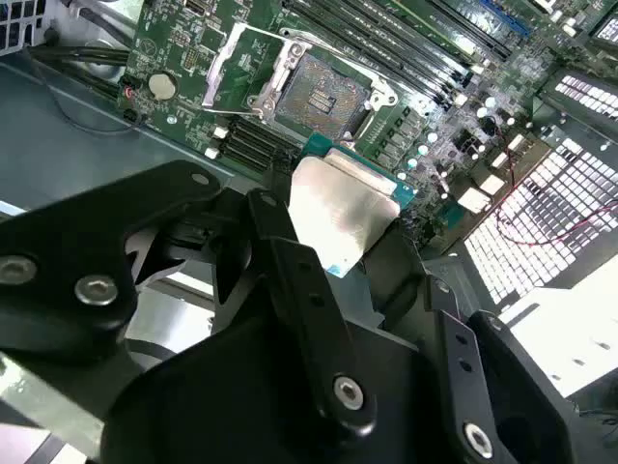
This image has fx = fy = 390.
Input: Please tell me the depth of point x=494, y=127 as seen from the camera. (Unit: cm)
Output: The camera is 30.1 centimeters from point x=494, y=127.
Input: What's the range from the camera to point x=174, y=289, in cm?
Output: Point x=174, y=289 sits about 21.6 centimeters away.
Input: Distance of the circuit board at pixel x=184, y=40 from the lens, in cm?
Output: Approximately 27.9 centimeters.
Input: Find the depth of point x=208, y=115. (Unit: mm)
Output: Looks like 311 millimeters.
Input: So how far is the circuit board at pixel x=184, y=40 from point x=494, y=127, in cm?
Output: The distance is about 24.6 centimeters.
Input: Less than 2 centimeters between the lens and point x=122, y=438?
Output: No
